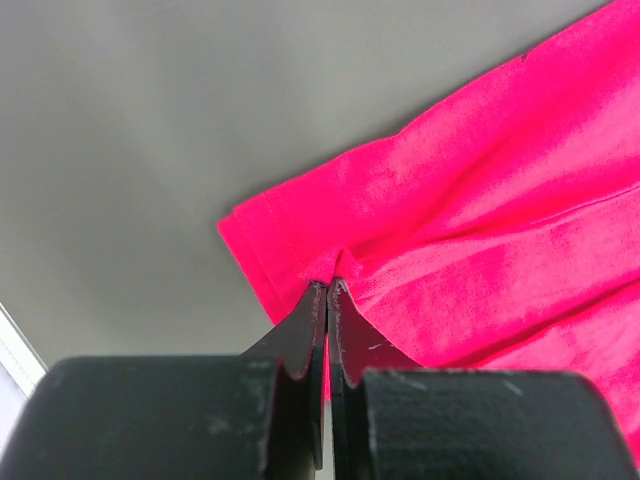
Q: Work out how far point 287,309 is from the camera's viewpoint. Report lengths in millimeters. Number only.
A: 187
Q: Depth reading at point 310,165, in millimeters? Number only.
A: 176
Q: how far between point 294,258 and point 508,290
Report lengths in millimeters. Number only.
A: 108
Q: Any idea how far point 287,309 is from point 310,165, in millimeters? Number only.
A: 68
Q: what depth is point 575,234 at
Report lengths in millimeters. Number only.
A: 188
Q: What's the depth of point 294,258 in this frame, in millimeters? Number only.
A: 181
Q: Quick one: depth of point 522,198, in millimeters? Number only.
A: 178
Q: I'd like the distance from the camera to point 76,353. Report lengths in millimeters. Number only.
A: 194
